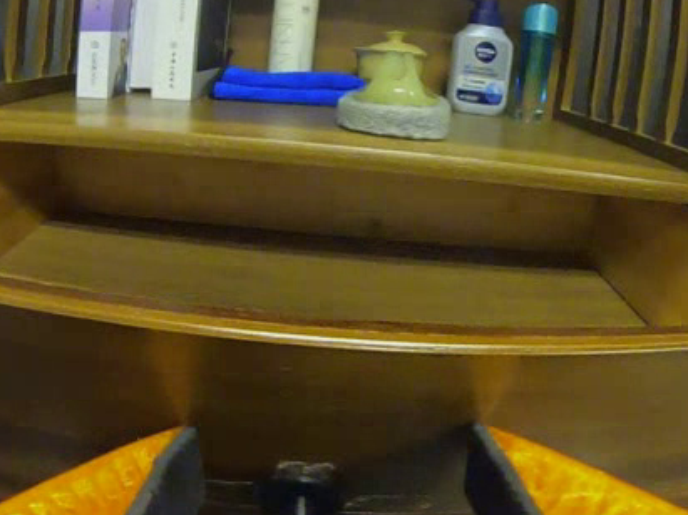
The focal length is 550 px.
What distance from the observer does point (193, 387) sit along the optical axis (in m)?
0.133

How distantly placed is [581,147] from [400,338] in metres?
0.337

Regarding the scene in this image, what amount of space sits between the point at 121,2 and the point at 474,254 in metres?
0.389

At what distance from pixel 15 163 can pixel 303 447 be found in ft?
1.127

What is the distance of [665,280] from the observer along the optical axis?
1.131ft

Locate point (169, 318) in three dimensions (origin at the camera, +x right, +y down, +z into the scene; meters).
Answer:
(-0.042, 0.017, 0.127)

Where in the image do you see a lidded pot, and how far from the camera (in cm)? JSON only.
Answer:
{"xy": [394, 87], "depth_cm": 32.7}

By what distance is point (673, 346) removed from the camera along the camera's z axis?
13.5 cm

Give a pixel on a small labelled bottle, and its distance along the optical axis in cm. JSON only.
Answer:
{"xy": [481, 59], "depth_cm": 50.6}

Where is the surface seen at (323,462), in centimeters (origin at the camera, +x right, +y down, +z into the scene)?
(-0.6, 6.6, 14.3)

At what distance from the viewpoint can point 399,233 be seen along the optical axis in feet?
1.539

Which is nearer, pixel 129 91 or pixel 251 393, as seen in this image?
pixel 251 393

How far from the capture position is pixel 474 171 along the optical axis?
29.3 cm

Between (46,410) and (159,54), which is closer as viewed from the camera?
(46,410)

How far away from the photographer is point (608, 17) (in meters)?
0.470

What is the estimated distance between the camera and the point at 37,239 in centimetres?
38.4

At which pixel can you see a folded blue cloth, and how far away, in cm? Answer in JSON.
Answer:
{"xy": [283, 81], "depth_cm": 44.7}

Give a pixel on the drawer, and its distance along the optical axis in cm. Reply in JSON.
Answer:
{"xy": [300, 358], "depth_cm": 12.9}

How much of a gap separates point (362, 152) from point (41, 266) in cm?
24.5

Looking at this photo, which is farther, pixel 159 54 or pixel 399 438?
pixel 159 54

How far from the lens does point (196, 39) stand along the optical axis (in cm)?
40.5

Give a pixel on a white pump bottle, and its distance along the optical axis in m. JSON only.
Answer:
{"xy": [295, 0], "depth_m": 0.472}
